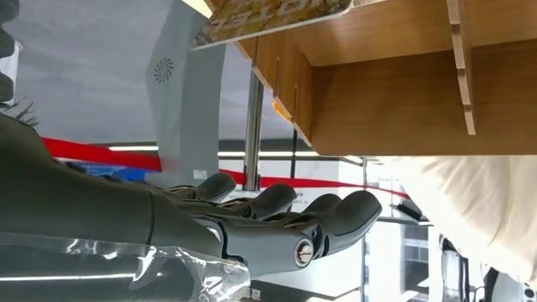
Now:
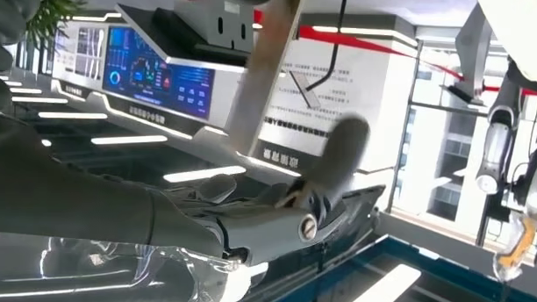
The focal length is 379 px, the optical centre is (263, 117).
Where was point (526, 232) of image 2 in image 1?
out of view
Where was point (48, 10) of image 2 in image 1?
hidden
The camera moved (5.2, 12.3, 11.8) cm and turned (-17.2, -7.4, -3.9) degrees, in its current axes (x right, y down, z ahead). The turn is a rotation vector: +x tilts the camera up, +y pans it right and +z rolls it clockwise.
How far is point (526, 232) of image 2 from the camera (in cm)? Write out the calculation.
In image 1: out of view, so can't triangulate
Depth by eye ≈ 151.0 cm
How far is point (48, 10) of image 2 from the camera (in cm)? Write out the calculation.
In image 1: hidden, so can't triangulate
Depth by eye ≈ 257.2 cm
